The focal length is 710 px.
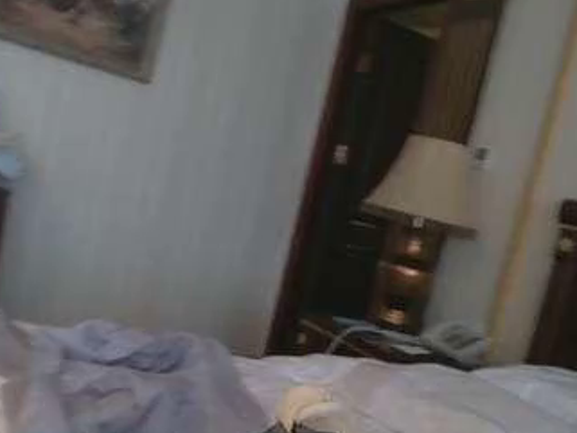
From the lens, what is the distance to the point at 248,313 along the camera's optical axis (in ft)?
12.661

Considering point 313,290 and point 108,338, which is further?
point 313,290

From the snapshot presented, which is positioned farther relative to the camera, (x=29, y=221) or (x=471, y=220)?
(x=29, y=221)

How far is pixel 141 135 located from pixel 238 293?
99.1cm

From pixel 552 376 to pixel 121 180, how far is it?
222.4 centimetres

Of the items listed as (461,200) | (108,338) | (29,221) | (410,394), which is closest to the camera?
(108,338)

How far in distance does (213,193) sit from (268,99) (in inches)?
22.37

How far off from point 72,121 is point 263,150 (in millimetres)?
1000

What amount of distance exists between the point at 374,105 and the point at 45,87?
5.462 feet

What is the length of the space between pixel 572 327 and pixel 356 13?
2135 millimetres

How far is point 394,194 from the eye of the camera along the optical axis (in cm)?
263.8

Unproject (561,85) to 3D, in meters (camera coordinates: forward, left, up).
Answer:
(2.557, -0.945, 0.450)

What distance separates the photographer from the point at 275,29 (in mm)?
3720

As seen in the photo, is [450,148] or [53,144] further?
[53,144]

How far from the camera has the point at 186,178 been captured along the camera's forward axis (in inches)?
141.35

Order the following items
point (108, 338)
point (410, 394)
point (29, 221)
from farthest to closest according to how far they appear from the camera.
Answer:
1. point (29, 221)
2. point (410, 394)
3. point (108, 338)

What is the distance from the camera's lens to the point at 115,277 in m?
3.481

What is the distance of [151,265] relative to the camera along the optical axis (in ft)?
11.687

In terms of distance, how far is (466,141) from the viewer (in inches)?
114.50

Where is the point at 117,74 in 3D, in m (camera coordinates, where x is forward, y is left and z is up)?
(3.347, 0.800, 0.660)

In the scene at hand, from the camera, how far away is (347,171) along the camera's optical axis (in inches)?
150.55

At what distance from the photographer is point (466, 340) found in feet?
7.882

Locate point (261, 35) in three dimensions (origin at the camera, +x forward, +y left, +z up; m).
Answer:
(3.683, 0.140, 0.912)
